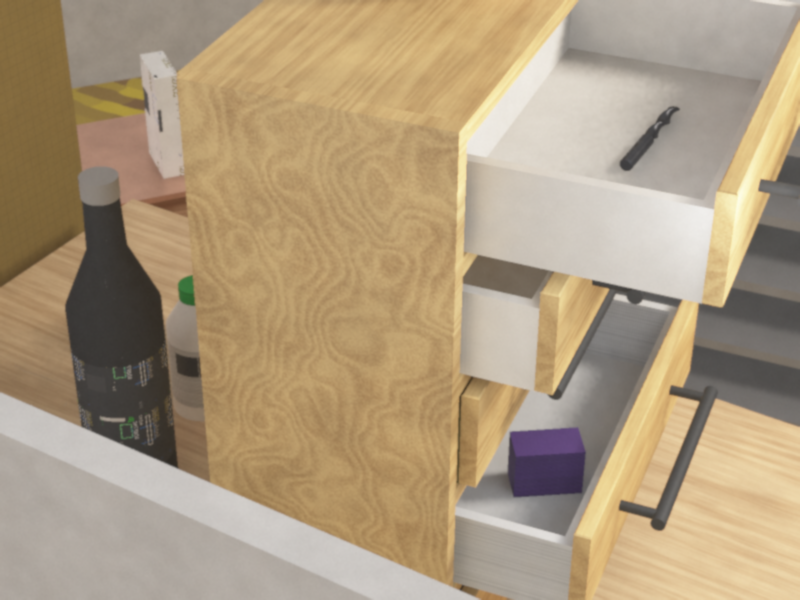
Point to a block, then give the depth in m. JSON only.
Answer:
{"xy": [546, 462], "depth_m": 1.148}

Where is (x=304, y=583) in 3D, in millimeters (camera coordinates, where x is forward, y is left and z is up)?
(572, 35, -104)

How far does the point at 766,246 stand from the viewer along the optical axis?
2.725 metres

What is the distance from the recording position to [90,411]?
1.258m

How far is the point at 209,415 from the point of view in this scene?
1.069m

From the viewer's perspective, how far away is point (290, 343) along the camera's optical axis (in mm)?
1005

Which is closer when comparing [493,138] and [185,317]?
[493,138]

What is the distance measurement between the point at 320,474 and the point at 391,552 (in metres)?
0.074

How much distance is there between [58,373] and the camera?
1469 millimetres

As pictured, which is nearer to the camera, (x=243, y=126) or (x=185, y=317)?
(x=243, y=126)

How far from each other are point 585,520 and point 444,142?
0.299 meters

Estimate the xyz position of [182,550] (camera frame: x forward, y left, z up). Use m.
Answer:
(0.603, 0.084, -0.097)

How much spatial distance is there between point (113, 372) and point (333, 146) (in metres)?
0.396

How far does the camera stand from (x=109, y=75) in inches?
152.71

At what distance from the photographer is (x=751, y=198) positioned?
90.8 centimetres

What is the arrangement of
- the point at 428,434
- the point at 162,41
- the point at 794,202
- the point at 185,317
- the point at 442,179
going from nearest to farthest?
the point at 442,179
the point at 428,434
the point at 185,317
the point at 794,202
the point at 162,41

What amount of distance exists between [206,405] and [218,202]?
16.6 cm

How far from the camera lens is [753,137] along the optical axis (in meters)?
0.902
